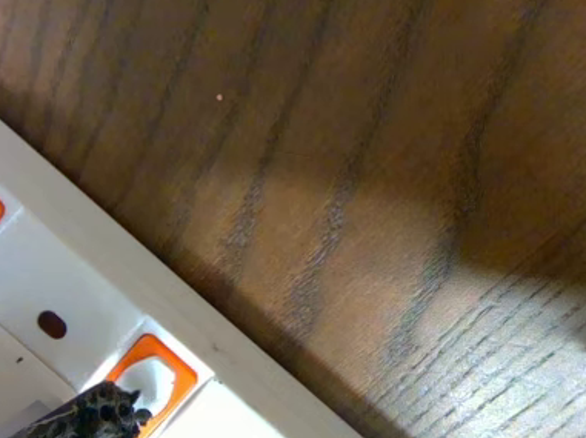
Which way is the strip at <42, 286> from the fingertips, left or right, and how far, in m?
It's 0.067 m to the left.
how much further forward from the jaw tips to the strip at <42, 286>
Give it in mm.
That'd be 18 mm.
